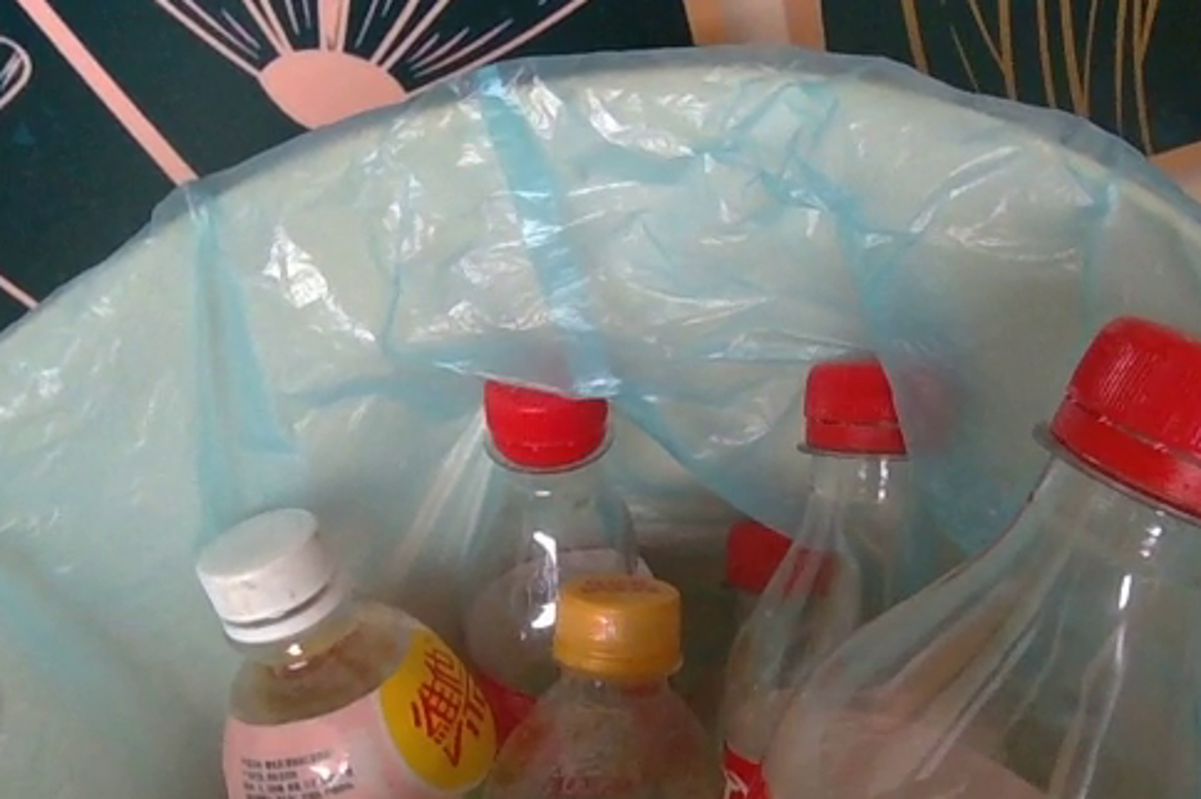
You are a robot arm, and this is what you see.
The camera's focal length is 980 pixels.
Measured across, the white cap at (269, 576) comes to 2.8 cm.
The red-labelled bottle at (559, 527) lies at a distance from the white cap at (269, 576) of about 7.1 cm.
